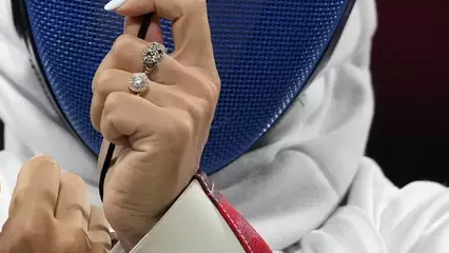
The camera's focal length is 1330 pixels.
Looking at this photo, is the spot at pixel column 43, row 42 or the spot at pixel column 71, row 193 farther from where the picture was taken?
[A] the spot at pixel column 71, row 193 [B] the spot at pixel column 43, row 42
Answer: [B] the spot at pixel column 43, row 42
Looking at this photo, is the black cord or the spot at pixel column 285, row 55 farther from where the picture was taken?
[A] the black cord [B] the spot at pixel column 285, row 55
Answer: [B] the spot at pixel column 285, row 55
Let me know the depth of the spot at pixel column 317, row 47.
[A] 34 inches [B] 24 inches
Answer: [A] 34 inches
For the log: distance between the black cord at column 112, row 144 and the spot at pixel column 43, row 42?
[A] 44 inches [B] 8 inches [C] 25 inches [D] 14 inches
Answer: [B] 8 inches
